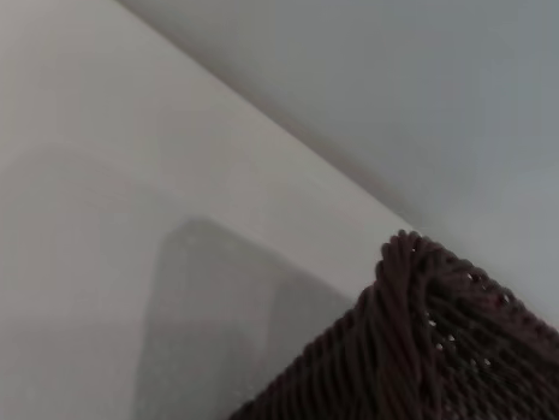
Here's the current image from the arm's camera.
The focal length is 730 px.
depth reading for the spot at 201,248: 0.304 m
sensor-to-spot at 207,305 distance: 0.296 m
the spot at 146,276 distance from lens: 0.277 m
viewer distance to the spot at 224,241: 0.316 m
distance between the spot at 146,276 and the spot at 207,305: 0.032 m
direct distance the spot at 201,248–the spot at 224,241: 0.015 m
